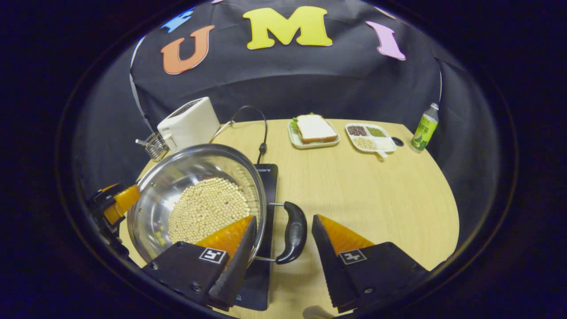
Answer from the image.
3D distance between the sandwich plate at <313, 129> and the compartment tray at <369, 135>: 0.200m.
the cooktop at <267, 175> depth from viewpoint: 0.279m.
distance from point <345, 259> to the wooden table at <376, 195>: 0.281m.
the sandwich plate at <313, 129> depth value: 0.417m.
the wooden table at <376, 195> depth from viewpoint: 0.278m.
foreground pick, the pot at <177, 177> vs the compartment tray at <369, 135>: The pot.
